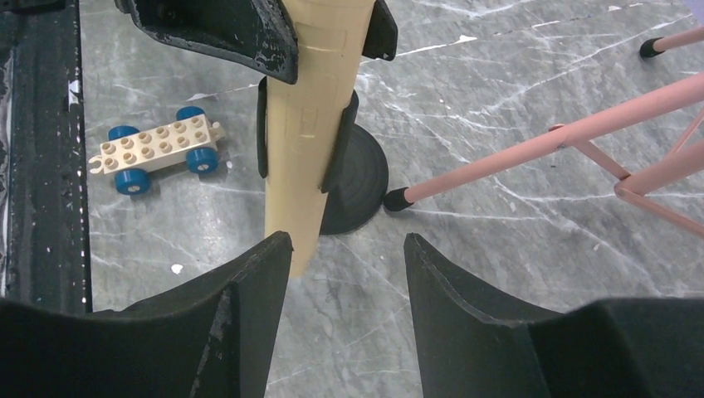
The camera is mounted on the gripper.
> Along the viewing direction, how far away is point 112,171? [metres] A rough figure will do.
approx. 0.32 metres
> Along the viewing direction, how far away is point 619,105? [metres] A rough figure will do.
approx. 0.20 metres
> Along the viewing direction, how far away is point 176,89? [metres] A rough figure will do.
approx. 0.38 metres
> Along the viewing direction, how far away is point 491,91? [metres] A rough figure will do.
approx. 0.39 metres
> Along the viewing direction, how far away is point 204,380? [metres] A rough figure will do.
approx. 0.07 metres
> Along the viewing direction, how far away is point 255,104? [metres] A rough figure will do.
approx. 0.37 metres
